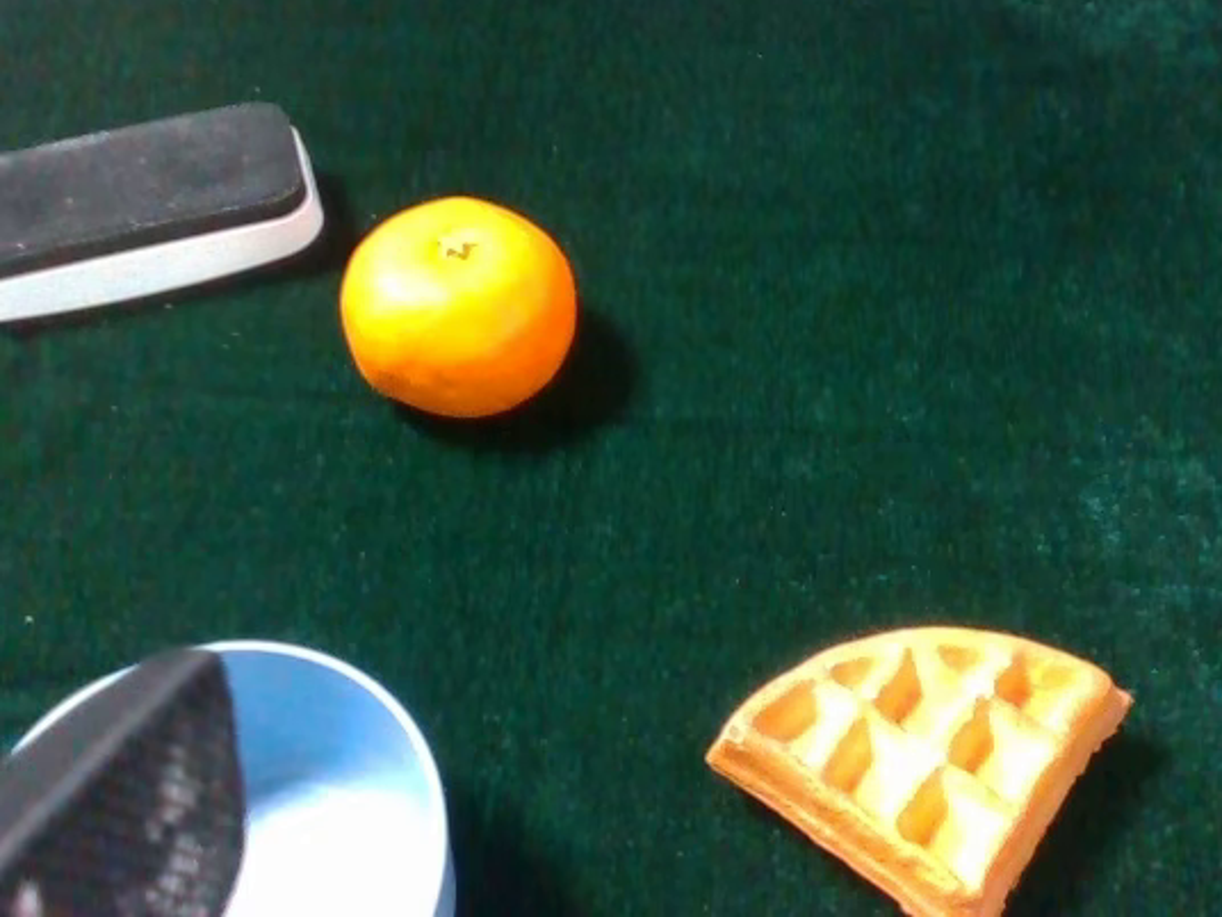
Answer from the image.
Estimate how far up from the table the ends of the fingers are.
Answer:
10.3 inches
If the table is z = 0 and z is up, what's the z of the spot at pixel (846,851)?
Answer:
0.7 inches
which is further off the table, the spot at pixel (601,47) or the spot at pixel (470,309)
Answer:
The spot at pixel (470,309)
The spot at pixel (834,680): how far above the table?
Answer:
1.4 inches
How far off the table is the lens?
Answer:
14.7 inches
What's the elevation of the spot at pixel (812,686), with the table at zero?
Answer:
1.4 inches
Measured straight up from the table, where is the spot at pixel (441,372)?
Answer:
1.4 inches
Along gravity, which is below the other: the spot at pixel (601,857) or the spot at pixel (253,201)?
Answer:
The spot at pixel (601,857)
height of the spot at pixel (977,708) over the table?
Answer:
1.4 inches
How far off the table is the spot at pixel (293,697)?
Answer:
1.5 inches
